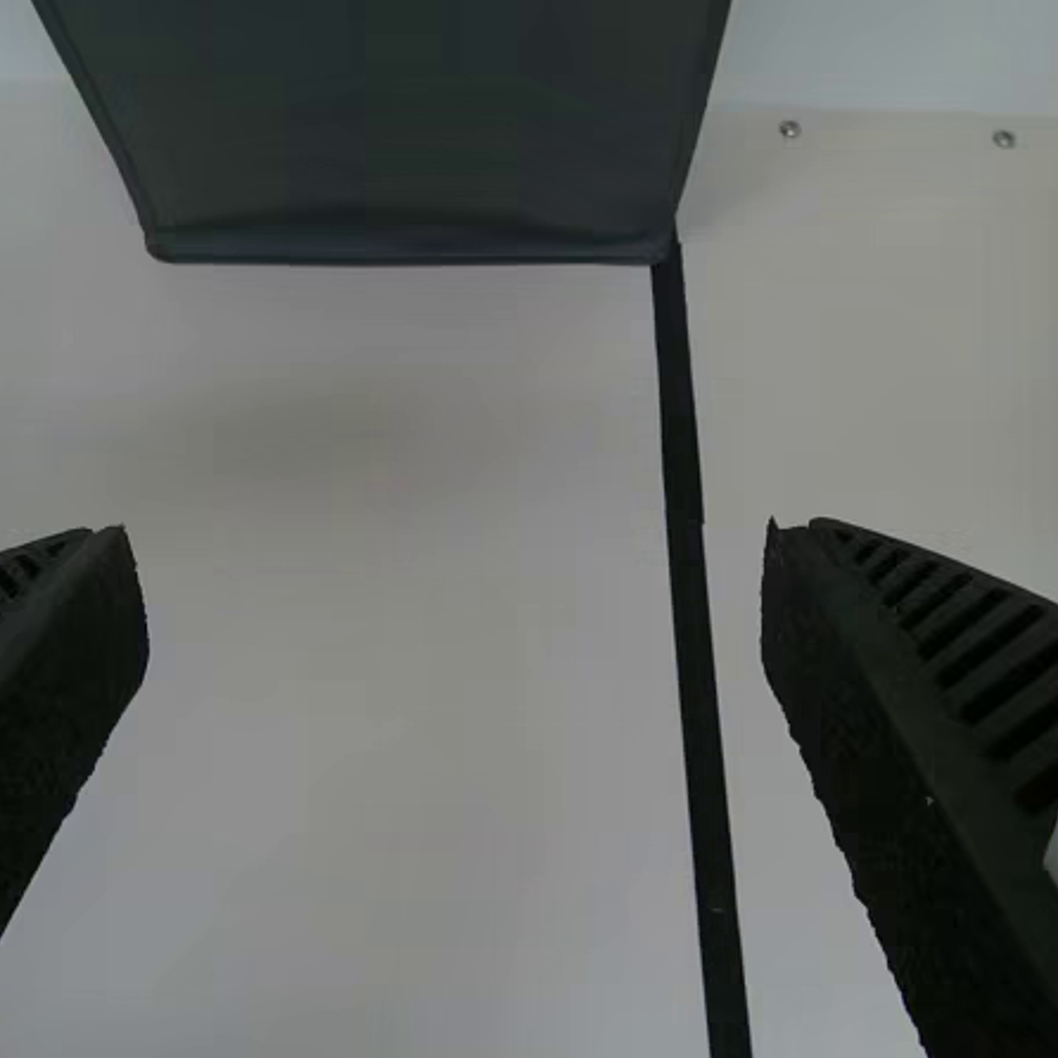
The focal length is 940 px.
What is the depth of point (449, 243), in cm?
51.9
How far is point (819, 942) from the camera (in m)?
0.393
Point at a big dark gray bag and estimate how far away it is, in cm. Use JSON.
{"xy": [309, 88], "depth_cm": 41.6}
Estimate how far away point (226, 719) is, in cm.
42.0
